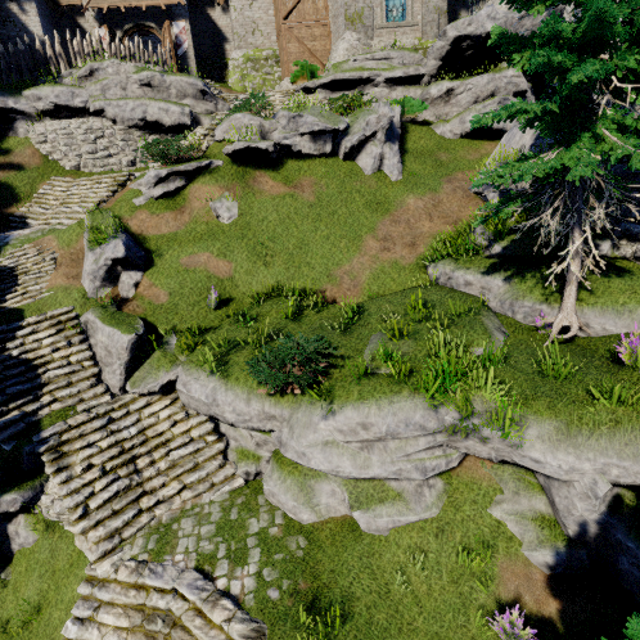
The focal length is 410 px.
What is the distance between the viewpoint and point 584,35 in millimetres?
7075

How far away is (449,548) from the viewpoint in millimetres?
7676

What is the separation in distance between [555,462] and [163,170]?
1516cm

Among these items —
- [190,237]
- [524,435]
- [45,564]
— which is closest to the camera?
[524,435]

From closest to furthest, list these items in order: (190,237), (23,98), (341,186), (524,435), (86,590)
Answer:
(524,435) < (86,590) < (190,237) < (341,186) < (23,98)

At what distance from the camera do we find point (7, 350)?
1165cm

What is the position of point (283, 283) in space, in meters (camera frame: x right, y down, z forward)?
(-1.33, -1.30, 14.30)

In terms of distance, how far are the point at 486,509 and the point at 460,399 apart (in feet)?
7.33

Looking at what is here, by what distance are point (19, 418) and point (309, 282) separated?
30.6ft

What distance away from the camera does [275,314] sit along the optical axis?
43.3 ft

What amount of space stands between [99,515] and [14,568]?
2.98 meters

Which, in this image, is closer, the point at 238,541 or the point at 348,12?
the point at 238,541

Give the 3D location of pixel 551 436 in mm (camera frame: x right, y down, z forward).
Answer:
(3729, 1872, 7022)

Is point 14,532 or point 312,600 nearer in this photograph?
point 312,600

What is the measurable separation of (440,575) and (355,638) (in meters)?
1.78

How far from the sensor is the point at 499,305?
453 inches

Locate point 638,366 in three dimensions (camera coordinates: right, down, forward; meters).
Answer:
(5.75, 0.84, 7.96)

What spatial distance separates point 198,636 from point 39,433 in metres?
6.39

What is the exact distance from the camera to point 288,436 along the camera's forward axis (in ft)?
29.9

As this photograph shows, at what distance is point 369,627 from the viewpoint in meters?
7.00

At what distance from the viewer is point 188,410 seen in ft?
37.2

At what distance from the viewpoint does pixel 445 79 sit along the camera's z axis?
71.5ft

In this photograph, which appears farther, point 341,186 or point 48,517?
point 341,186
